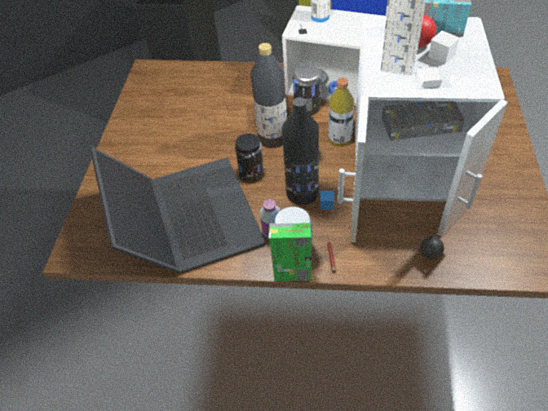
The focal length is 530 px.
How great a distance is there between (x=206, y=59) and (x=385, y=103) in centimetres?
144.9

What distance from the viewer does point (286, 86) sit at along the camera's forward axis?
1.662 m

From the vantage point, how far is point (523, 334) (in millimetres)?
2035

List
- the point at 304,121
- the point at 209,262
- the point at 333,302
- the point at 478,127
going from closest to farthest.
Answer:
the point at 478,127
the point at 304,121
the point at 209,262
the point at 333,302

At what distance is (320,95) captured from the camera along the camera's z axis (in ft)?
5.443

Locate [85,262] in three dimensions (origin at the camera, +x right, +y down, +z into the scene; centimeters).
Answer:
(-45.9, 13.8, 132.2)

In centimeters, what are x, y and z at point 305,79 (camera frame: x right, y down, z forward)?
(9.0, -36.1, 151.3)

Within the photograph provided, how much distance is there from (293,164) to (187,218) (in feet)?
1.022

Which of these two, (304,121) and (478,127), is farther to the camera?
(304,121)

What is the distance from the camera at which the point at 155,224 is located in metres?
1.320

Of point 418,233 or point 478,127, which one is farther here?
point 418,233

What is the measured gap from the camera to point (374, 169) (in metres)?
1.446

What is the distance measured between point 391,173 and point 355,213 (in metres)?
0.277

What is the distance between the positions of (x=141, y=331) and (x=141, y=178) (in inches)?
37.78

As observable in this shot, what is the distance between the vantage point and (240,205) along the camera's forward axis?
138.9 cm

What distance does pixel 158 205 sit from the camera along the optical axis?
1.400 metres

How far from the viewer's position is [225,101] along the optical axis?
168.1 centimetres
